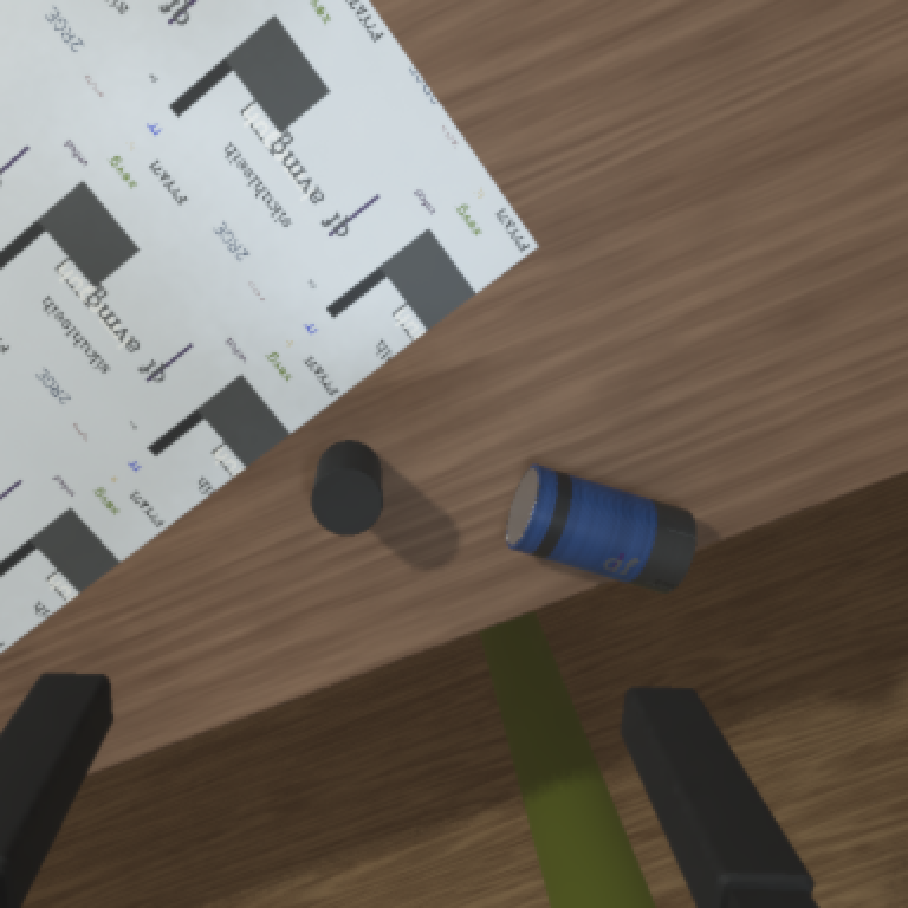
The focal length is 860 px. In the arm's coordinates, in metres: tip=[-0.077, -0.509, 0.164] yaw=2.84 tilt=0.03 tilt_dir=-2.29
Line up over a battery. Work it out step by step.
Battery: pixel (601, 530)
Going straight down, the gripper lands at: (368, 369)
Offset right in the image ≈ 0.084 m
Offset up in the image ≈ -0.051 m
Image right, in the arm's axes = (cos(yaw), sin(yaw)) = (cos(2.84), sin(2.84)) = (-0.955, 0.297)
Image up, in the arm's axes = (-sin(yaw), cos(yaw)) = (-0.297, -0.955)
Move = offset right · image right + offset up · image up = 0.084 · (-0.955, 0.297) + (-0.051) · (-0.297, -0.955) = (-0.065, 0.074) m
New position = tip + move = (-0.077, -0.509) + (-0.065, 0.074) = (-0.142, -0.435) m
Distance to move = √((-0.065)² + 0.074²) = 0.098 m
Already lined up (within 0.02 m)? 0.098 ≥ 0.02, so no
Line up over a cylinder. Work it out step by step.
Cylinder: pixel (348, 488)
Going straight down, the gripper lands at: (368, 369)
Offset right in the image ≈ -0.006 m
Offset up in the image ≈ -0.035 m
Image right, in the arm's axes = (cos(yaw), sin(yaw)) = (cos(2.84), sin(2.84)) = (-0.955, 0.297)
Image up, in the arm's axes = (-sin(yaw), cos(yaw)) = (-0.297, -0.955)
Move = offset right · image right + offset up · image up = -0.006 · (-0.955, 0.297) + (-0.035) · (-0.297, -0.955) = (0.016, 0.032) m
New position = tip + move = (-0.077, -0.509) + (0.016, 0.032) = (-0.061, -0.477) m
Distance to move = √(0.016² + 0.032²) = 0.036 m
Already lined up (within 0.02 m)? 0.036 ≥ 0.02, so no
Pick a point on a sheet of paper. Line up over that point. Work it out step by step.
Sheet of paper: pixel (81, 277)
Going straight down, the gripper lands at: (368, 369)
Offset right in the image ≈ -0.105 m
Offset up in the image ≈ 0.031 m
Image right, in the arm's axes = (cos(yaw), sin(yaw)) = (cos(2.84), sin(2.84)) = (-0.955, 0.297)
Image up, in the arm's axes = (-sin(yaw), cos(yaw)) = (-0.297, -0.955)
Move = offset right · image right + offset up · image up = -0.105 · (-0.955, 0.297) + 0.031 · (-0.297, -0.955) = (0.091, -0.061) m
New position = tip + move = (-0.077, -0.509) + (0.091, -0.061) = (0.014, -0.570) m
Distance to move = √(0.091² + (-0.061)²) = 0.110 m
Already lined up (within 0.02 m)? 0.110 ≥ 0.02, so no
